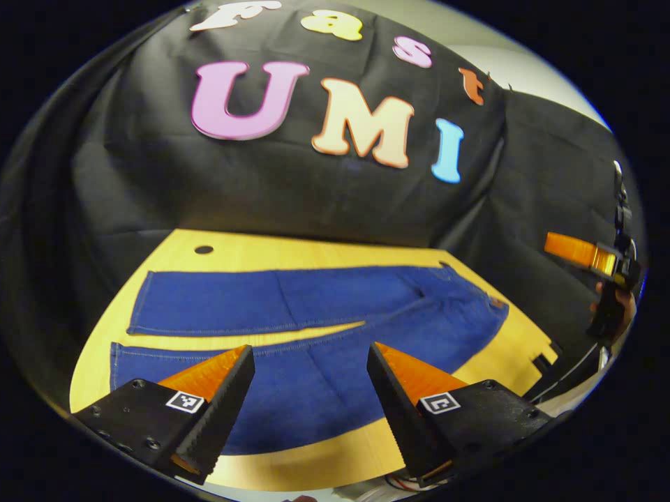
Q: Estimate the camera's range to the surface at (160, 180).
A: 45.3 centimeters
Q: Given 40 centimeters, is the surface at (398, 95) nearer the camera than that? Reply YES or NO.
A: NO
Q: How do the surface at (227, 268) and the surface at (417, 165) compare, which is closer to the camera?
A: the surface at (227, 268)
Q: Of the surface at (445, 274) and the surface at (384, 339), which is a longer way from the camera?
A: the surface at (445, 274)
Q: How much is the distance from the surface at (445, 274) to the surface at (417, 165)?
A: 43.2 centimeters
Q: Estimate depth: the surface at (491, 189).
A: 83.8 centimeters
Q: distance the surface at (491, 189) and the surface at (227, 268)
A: 112.8 centimeters
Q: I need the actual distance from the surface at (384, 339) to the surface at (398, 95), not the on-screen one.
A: 79.8 centimeters
